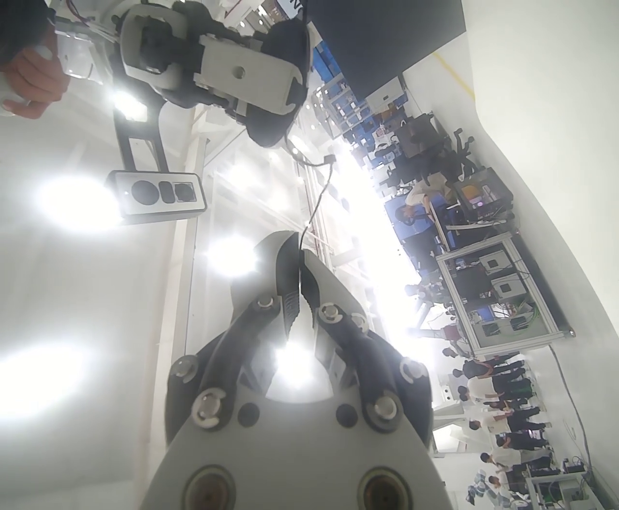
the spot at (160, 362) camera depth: 3.61 meters
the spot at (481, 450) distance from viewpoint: 3.91 meters
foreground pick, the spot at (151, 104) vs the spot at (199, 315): The spot at (151, 104)
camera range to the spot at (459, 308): 2.66 meters
